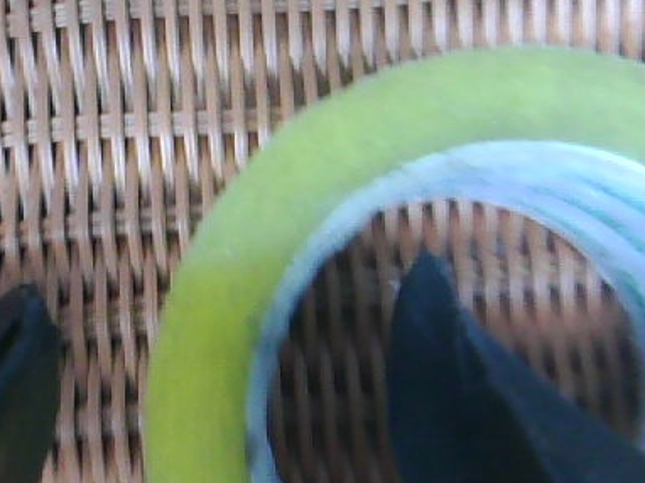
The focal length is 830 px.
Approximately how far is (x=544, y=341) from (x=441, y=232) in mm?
31

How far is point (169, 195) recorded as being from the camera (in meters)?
0.18

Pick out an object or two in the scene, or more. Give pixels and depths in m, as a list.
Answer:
- tape (225,358): 0.129 m

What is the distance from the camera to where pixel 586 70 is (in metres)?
0.14

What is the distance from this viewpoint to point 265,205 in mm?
131

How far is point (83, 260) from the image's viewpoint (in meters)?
0.18

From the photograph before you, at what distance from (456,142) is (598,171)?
0.93 inches

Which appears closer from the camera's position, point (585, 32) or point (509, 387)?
point (509, 387)

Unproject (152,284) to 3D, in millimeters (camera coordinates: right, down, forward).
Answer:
(-37, 9, 179)

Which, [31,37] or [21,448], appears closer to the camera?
[21,448]

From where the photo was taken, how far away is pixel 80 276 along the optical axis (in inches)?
7.03

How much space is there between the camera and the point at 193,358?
5.07 inches

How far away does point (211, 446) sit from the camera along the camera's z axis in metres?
0.13

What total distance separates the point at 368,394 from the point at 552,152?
0.07 m

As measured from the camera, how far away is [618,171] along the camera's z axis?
0.14 m

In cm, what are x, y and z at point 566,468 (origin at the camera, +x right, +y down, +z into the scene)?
(2.2, 2.0, 7.9)

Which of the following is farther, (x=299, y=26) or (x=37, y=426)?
(x=299, y=26)

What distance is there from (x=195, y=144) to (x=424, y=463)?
0.303 feet
